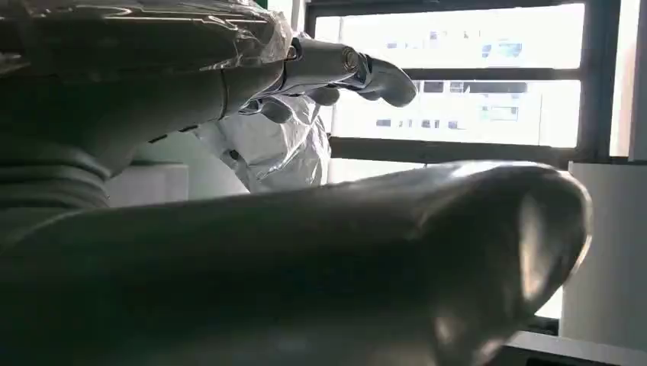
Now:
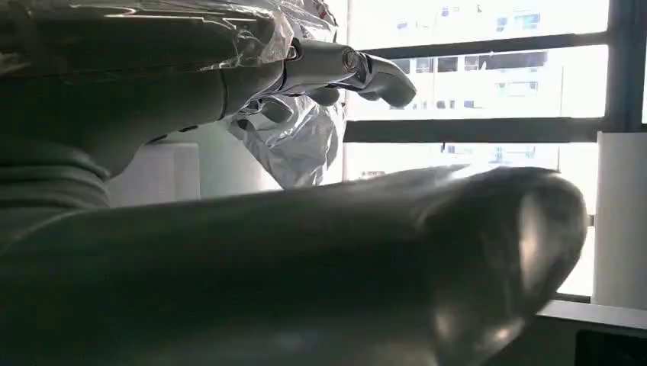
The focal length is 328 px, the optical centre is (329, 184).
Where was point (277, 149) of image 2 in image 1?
[267, 179]
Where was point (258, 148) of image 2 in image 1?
[249, 176]
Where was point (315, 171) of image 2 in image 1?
hidden
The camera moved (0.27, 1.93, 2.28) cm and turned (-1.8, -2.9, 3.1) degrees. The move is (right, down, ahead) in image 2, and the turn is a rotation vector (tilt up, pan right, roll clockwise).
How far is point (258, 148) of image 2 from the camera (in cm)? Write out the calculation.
Match in image 1: (249, 176)
Lens distortion: small
With the camera's turn undone = (249, 176) rotated by (1.8, 2.9, -3.1) degrees = (266, 170)
Shift in y = 170 - 148 = 22 px
Pixels from centre = 170 - 184 = -14 px
Depth = (focal length · move down - pixels from centre · move ahead) / shift = (328 · 1.93 - (-14) · 2.28) / 22 = (633.04 - (-31.92)) / 22 = 664.96 / 22 = 30.2 cm
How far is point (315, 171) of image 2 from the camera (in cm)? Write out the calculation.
Match in image 1: hidden, so can't triangulate
Depth ≈ 31.9 cm
